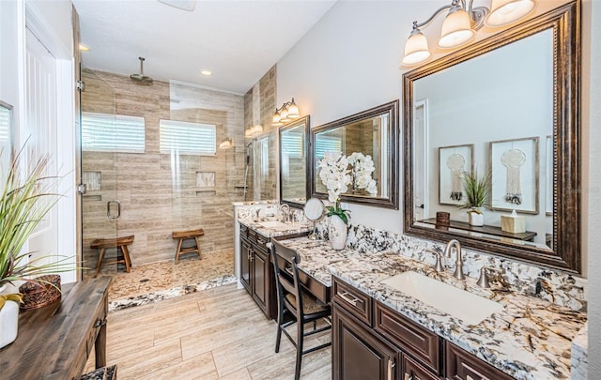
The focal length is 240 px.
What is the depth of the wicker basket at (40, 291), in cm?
118.6
